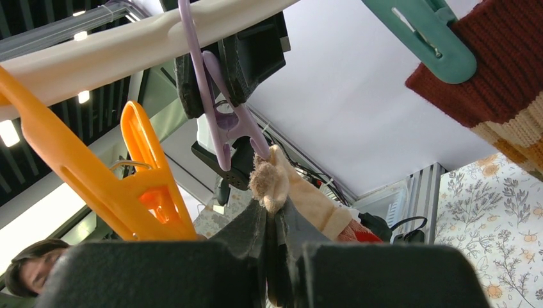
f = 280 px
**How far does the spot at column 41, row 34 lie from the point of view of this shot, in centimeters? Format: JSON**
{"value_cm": 65.9}

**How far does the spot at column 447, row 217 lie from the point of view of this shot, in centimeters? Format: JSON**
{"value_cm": 54.0}

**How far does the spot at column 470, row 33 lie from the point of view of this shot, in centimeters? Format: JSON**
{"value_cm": 11.0}

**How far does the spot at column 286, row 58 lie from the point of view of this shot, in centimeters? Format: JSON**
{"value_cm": 69.4}

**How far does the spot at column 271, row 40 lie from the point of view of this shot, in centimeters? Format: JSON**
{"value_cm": 16.6}

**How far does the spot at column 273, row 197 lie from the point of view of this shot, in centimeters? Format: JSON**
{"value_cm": 11.3}

